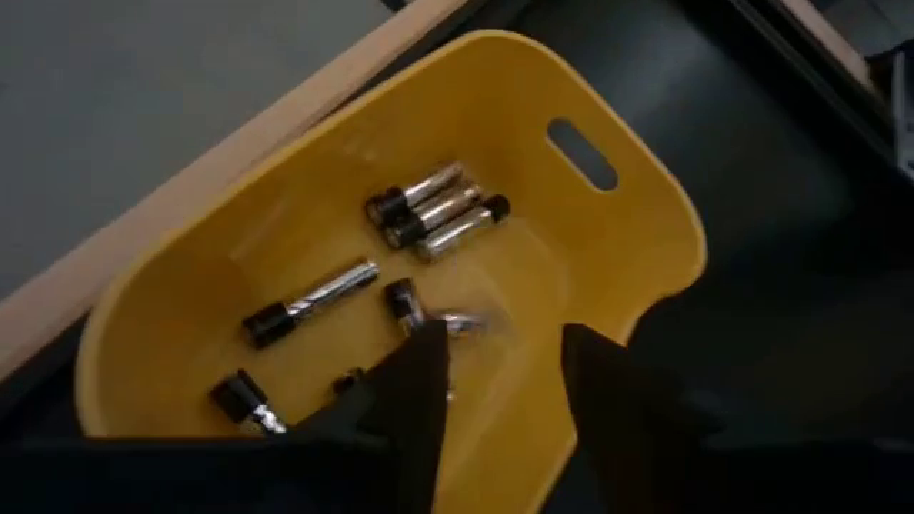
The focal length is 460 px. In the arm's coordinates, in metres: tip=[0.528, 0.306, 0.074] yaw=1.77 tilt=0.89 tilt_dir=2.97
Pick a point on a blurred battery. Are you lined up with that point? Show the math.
Blurred battery: pixel (460, 326)
Spot straight below the gripper: (421, 386)
Offset right in the picture ≈ 0.012 m
Offset up in the picture ≈ 0.021 m
Picture right, in the arm's axes = (cos(yaw), sin(yaw)) = (cos(1.77), sin(1.77)) = (-0.198, 0.980)
Picture up, in the arm's axes = (-sin(yaw), cos(yaw)) = (-0.980, -0.198)
Move = offset right * picture right + offset up * picture up = 0.012 * (-0.198, 0.980) + 0.021 * (-0.980, -0.198) = (-0.023, 0.008) m
Goal = tip + move = (0.528, 0.306) + (-0.023, 0.008) = (0.505, 0.314) m
Distance to move = sqrt((-0.023)^2 + 0.008^2) = 0.024 m
Lined up (within 0.02 m)? 0.024 >= 0.02, so no
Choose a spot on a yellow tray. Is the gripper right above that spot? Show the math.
Yellow tray: pixel (629, 186)
Spot straight below the gripper: (421, 386)
Offset right in the picture ≈ 0.053 m
Offset up in the picture ≈ 0.063 m
Picture right, in the arm's axes = (cos(yaw), sin(yaw)) = (cos(1.77), sin(1.77)) = (-0.198, 0.980)
Picture up, in the arm's axes = (-sin(yaw), cos(yaw)) = (-0.980, -0.198)
Move = offset right * picture right + offset up * picture up = 0.053 * (-0.198, 0.980) + 0.063 * (-0.980, -0.198) = (-0.072, 0.039) m
Goal = tip + move = (0.528, 0.306) + (-0.072, 0.039) = (0.456, 0.345) m
Distance to move = sqrt((-0.072)^2 + 0.039^2) = 0.082 m
Lined up (within 0.02 m)? 0.082 >= 0.02, so no
